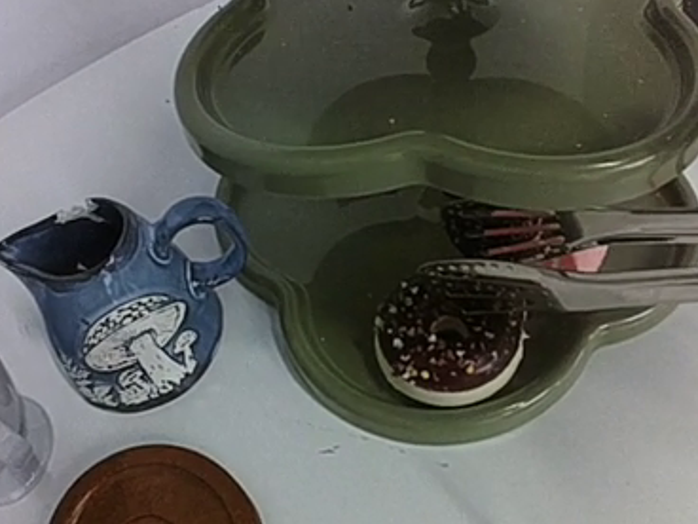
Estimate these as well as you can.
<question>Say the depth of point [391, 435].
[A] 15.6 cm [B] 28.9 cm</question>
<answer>B</answer>
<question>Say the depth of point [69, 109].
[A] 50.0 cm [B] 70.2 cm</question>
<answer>A</answer>
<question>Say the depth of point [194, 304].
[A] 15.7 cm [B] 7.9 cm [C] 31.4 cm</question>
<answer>C</answer>
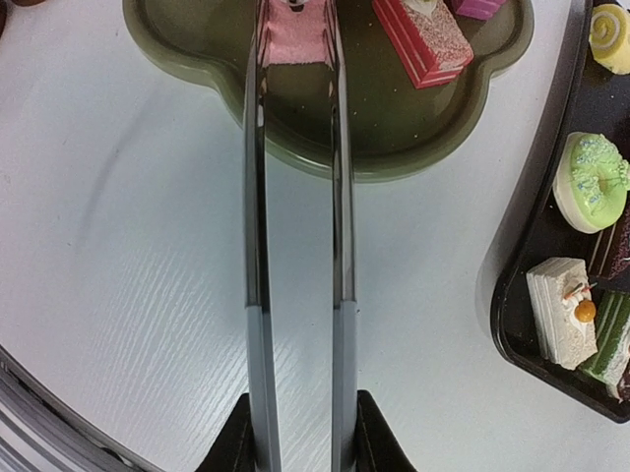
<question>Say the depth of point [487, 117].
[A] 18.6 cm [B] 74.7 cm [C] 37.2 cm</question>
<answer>A</answer>
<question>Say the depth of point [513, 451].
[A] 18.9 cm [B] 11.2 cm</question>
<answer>A</answer>
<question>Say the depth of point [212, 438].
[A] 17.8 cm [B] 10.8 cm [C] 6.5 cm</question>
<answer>A</answer>
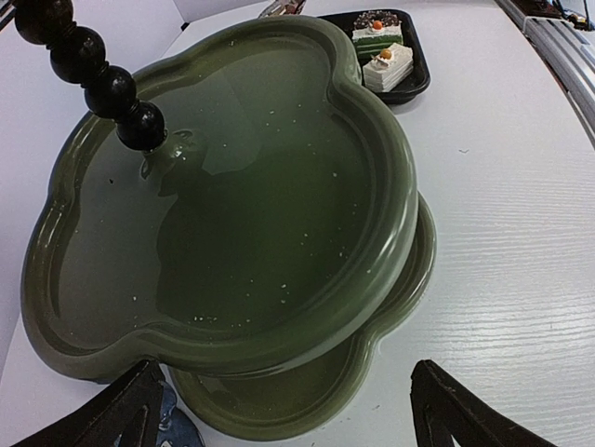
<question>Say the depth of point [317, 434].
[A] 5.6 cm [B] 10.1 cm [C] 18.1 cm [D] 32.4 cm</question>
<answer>C</answer>
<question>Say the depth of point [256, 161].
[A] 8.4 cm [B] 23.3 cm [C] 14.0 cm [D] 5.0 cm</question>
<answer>C</answer>
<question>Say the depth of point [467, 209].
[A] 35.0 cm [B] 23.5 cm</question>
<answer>B</answer>
